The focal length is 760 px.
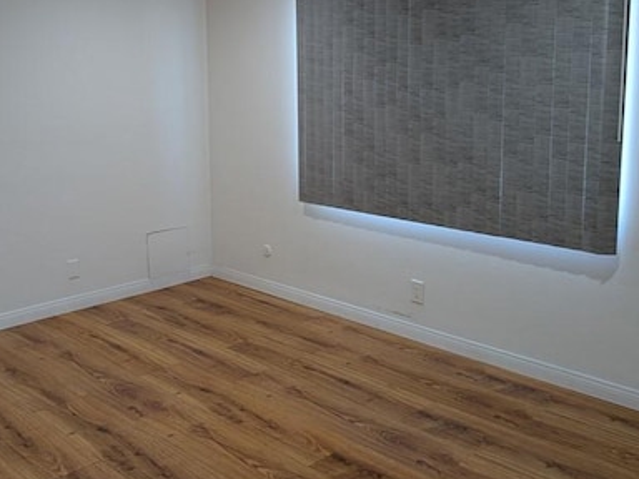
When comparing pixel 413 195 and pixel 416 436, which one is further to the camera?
pixel 413 195

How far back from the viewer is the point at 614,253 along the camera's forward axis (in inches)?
142

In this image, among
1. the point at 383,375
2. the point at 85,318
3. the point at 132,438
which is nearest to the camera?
the point at 132,438

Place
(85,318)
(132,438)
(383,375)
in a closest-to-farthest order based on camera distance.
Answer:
(132,438) → (383,375) → (85,318)

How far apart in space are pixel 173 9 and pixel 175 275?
6.18 feet

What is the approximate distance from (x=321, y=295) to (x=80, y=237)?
63.3 inches

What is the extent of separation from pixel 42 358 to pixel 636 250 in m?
3.04

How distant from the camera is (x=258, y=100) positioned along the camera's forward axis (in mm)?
5090

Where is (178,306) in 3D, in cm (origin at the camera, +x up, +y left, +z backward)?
(-44, 93, -502)

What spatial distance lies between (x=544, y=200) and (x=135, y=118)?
2.70m

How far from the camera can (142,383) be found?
3870mm

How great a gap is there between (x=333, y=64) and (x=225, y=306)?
1.73 metres

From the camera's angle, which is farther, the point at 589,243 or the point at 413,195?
the point at 413,195

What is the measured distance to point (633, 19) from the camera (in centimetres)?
340

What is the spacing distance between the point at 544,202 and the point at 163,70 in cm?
272

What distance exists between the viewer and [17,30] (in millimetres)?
4294

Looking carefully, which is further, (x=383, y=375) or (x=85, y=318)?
(x=85, y=318)

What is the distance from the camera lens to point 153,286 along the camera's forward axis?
5330 mm

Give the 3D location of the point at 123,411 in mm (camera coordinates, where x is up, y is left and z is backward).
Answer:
(-802, 913, -3559)

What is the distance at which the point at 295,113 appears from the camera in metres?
4.88

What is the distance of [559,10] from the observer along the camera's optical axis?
355cm

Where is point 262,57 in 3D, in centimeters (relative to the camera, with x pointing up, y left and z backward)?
(121, 38, -500)

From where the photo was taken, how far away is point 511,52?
12.3ft
